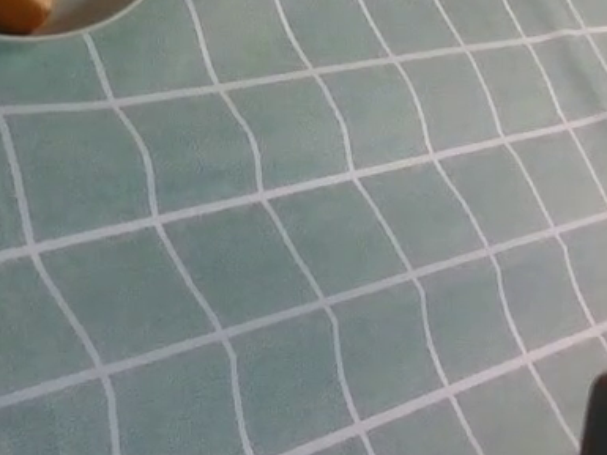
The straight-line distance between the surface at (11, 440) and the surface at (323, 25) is 0.221 m.
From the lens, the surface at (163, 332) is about 0.398 m away.
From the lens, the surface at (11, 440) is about 0.348 m away.
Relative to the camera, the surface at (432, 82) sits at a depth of 0.545 m.
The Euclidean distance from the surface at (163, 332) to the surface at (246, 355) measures 0.031 m.
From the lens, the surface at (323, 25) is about 0.512 m away.
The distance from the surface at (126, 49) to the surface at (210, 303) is 0.083 m.
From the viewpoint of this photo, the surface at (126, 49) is 0.432 m away.
